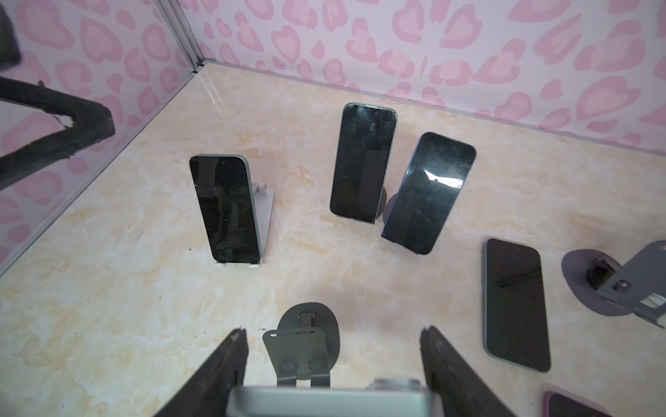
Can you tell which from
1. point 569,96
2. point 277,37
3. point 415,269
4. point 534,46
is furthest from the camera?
point 277,37

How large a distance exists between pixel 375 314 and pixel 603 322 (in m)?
0.286

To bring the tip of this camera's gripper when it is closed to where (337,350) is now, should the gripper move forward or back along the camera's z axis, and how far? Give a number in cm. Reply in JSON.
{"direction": "forward", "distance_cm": 20.1}

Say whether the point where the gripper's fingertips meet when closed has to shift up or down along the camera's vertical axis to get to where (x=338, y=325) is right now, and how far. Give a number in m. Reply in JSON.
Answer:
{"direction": "down", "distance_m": 0.093}

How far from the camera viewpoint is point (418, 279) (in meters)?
0.331

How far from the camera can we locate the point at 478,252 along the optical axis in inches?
13.51

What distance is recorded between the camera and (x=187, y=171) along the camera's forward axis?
445mm

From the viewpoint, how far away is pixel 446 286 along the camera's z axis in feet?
1.064

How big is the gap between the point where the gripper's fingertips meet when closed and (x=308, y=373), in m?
0.200

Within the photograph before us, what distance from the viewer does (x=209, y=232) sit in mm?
320

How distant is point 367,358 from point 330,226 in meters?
0.178

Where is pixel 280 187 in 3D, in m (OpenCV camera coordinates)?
(-0.090, -0.036, 0.417)

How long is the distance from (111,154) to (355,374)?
0.670m

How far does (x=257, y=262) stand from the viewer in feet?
1.107

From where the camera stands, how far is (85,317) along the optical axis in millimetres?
331

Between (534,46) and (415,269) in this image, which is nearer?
(415,269)

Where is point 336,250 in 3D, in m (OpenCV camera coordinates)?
(0.009, 0.058, 0.357)

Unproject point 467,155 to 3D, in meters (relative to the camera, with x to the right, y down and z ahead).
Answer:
(0.170, -0.062, 0.290)

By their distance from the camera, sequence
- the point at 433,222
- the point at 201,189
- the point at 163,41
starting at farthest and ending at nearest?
the point at 163,41 → the point at 433,222 → the point at 201,189

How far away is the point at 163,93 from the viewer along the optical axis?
2.005 feet

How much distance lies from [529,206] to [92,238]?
2.358ft

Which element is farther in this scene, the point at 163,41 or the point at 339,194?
the point at 163,41

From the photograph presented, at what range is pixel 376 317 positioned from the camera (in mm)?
311

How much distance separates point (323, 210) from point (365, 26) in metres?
0.344

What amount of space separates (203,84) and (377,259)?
56.6 cm

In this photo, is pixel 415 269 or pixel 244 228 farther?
pixel 415 269

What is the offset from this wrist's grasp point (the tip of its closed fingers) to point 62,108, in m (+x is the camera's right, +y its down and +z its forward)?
(-0.143, -0.101, 0.030)
